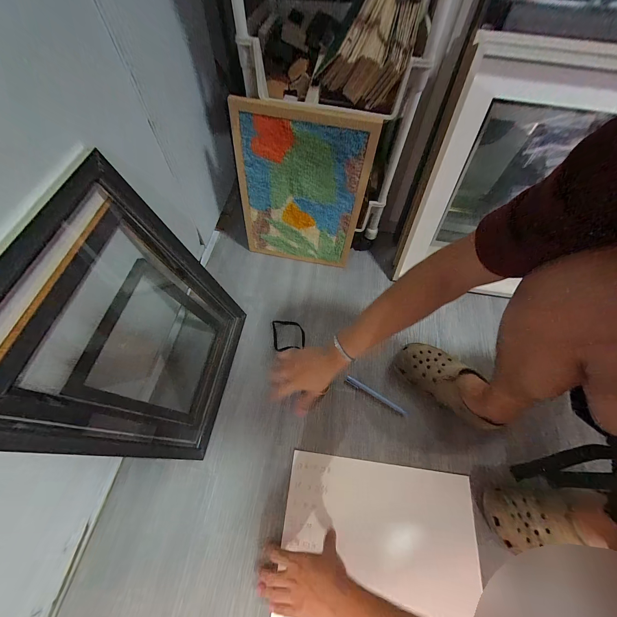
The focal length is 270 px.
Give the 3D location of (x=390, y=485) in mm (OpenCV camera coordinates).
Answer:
(162, 350, 535)

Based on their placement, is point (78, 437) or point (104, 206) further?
point (104, 206)

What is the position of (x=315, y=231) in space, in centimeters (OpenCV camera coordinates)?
(1.7, -19.3, 67.8)

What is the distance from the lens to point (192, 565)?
1.523ft

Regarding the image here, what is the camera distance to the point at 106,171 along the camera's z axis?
344 millimetres

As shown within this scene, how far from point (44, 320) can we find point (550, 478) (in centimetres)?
76.3

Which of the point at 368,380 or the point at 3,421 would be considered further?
the point at 368,380

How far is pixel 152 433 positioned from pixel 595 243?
61.9 centimetres

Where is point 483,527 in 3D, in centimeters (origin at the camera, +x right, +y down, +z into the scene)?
(32.1, 40.1, 49.7)

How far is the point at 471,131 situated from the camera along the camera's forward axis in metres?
0.546

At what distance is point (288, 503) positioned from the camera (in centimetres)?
50.5

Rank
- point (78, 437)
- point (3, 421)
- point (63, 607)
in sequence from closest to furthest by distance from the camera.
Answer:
point (3, 421) < point (78, 437) < point (63, 607)

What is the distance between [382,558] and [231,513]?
11.06 inches

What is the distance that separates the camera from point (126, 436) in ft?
1.276

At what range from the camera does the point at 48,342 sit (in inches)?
13.18

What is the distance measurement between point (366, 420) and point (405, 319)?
10.48 inches

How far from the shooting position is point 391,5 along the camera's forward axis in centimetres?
49.3

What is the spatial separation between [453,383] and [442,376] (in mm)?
26

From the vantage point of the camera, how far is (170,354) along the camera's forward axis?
62.2 centimetres

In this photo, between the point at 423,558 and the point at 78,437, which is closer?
the point at 78,437

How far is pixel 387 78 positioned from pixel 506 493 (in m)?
0.770

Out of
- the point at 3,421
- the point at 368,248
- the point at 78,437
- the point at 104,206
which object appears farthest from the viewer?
the point at 368,248

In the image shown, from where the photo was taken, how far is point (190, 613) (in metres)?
0.437
